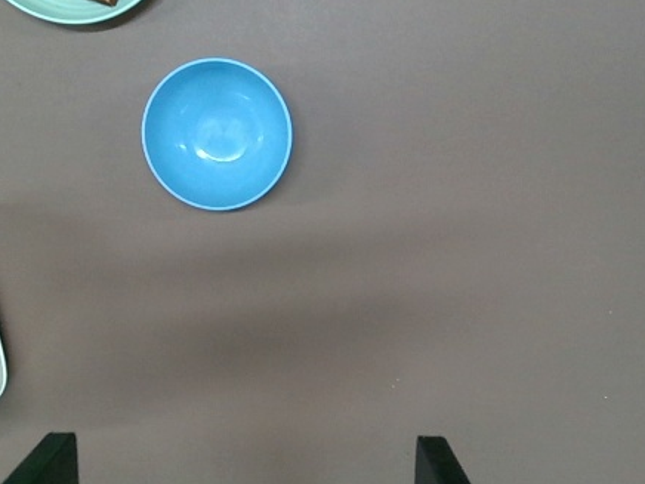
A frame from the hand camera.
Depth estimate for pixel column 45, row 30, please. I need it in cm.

Approximately 52.5 centimeters.

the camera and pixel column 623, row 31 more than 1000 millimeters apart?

No

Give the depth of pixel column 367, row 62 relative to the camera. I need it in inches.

I'd estimate 21.8 inches.

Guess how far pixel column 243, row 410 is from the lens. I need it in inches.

24.8 inches from the camera.

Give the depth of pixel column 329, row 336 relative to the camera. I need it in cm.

Somewhere near 61.5 centimeters.

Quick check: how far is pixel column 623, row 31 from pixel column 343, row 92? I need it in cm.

Best guess: 27.4 centimeters.

